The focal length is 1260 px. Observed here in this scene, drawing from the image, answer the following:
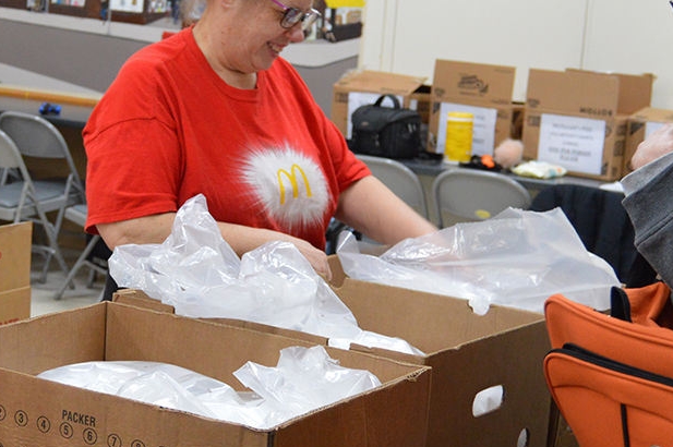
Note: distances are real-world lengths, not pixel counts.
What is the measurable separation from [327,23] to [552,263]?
4488 millimetres

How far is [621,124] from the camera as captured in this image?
546 cm

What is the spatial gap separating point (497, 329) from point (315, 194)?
58 centimetres

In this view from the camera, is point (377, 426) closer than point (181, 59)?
Yes

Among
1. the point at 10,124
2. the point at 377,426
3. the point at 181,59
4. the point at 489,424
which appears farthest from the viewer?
the point at 10,124

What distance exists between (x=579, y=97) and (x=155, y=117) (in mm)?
3587

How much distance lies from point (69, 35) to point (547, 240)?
5.35m

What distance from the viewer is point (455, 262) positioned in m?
2.14

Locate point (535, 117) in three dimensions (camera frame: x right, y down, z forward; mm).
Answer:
(842, -459, 5574)

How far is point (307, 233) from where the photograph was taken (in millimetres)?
2395

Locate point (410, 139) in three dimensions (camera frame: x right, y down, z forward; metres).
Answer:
(0.31, -0.36, 5.49)

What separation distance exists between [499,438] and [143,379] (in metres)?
0.52

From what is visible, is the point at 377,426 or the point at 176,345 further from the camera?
the point at 176,345

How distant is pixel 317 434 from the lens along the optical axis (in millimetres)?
1300

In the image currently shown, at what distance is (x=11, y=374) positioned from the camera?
1.38 metres

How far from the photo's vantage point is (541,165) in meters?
5.41

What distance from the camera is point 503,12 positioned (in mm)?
6104

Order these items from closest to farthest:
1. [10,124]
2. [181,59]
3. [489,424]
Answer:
[489,424] < [181,59] < [10,124]

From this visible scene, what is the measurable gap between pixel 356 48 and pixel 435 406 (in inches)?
195

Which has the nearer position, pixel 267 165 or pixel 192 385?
pixel 192 385

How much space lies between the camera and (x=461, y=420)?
1654 mm

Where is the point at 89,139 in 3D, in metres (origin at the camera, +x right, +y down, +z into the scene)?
(-0.44, -0.15, 2.24)

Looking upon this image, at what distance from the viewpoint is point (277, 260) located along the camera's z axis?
1825mm
